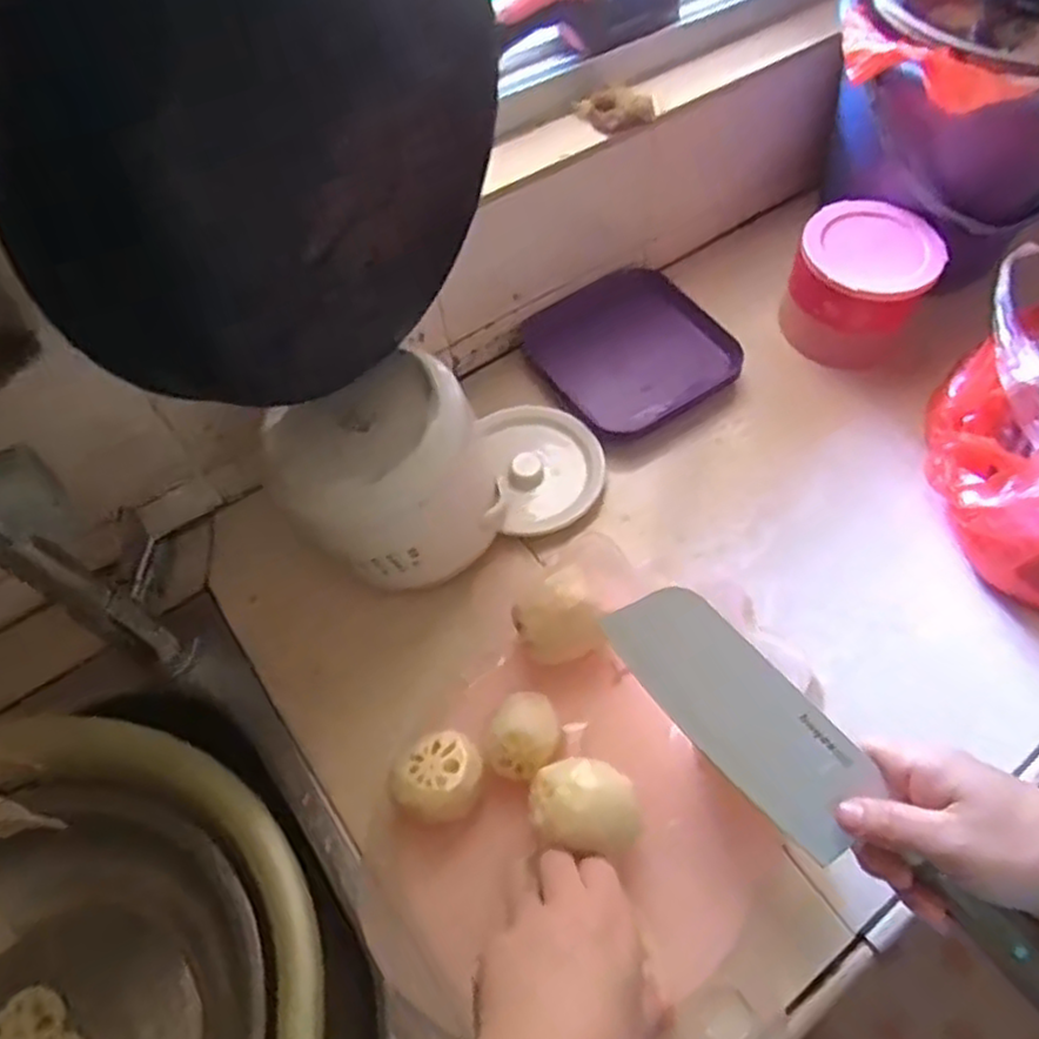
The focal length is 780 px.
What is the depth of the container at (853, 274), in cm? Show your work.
Edge pixels: (902, 208), (804, 356)
Physical size: about 14.3 cm
Size in pixels = sqrt((902 - 804)^2 + (356 - 208)^2) = 178 px
Depth = focal length * physical size / size in pixels = 780 * 14.3 / 178 = 62.7 cm
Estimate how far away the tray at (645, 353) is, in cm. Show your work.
Edge pixels: (558, 397), (702, 308)
Physical size: about 13.9 cm
Size in pixels = sqrt((702 - 558)^2 + (397 - 308)^2) = 169 px
Depth = focal length * physical size / size in pixels = 780 * 13.9 / 169 = 64.2 cm
